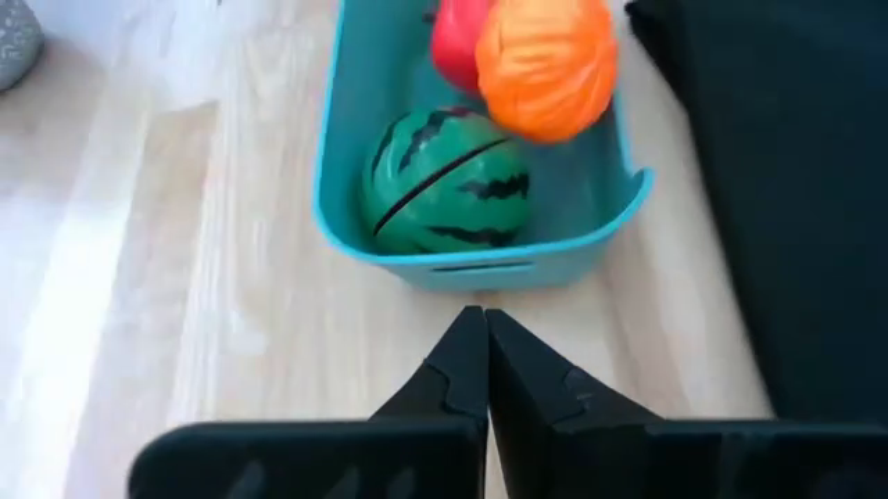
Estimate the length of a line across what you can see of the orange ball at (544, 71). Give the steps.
Real size: about 4.3 cm
Opposite edges: (479, 71), (615, 71)
Size in pixels = 615 - 479 = 136 px
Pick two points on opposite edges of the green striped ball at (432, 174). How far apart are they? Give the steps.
Real size: about 5.5 cm
Opposite edges: (363, 179), (527, 169)
Size in pixels = sqrt((527 - 363)^2 + (179 - 169)^2) = 164 px
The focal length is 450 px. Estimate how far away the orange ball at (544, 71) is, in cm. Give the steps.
Distance = focal length * real size / size in pixels = 450 * 4.3 / 136 = 14.2 cm
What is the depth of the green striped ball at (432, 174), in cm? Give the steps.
Distance = focal length * real size / size in pixels = 450 * 5.5 / 164 = 15.1 cm
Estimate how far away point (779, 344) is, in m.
0.140
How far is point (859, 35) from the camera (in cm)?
16.4
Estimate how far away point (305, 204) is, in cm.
22.1
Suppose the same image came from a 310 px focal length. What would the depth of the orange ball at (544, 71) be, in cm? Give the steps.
Distance = focal length * real size / size in pixels = 310 * 4.3 / 136 = 9.8 cm
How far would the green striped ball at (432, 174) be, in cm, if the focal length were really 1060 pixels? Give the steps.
Distance = focal length * real size / size in pixels = 1060 * 5.5 / 164 = 35.5 cm
